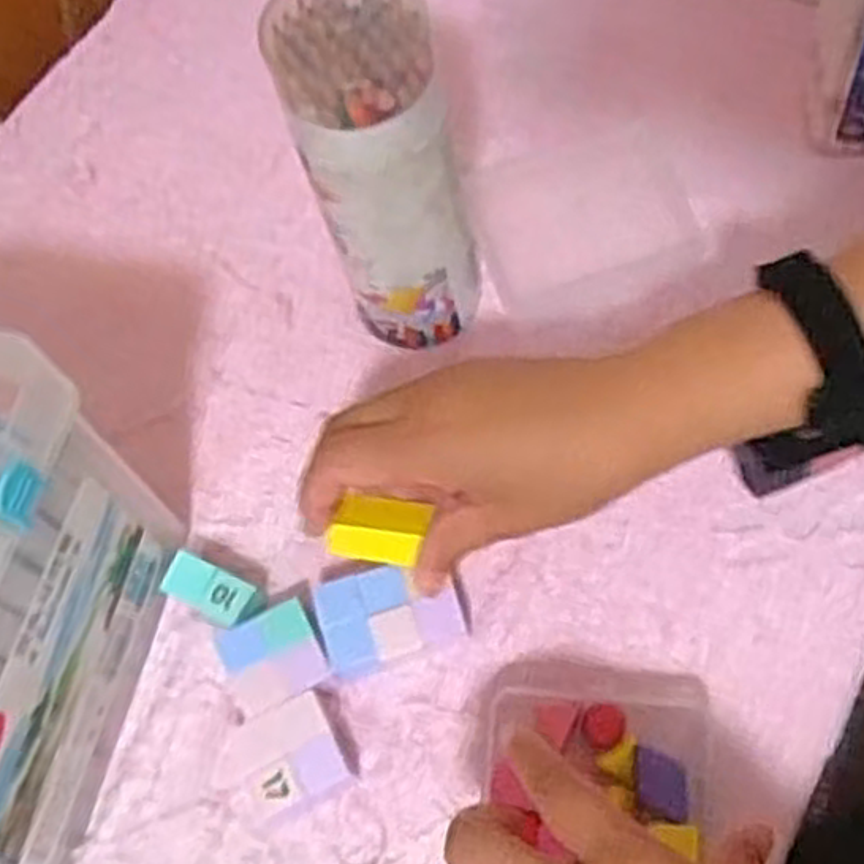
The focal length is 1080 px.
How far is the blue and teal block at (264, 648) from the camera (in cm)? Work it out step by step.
Opposite edges: (224, 681), (318, 639)
Actual size ≈ 4.5 cm
Size in pixels = sqrt((318 - 224)^2 + (681 - 639)^2) = 103 px
Depth = focal length * actual size / size in pixels = 1080 * 4.5 / 103 = 47.2 cm
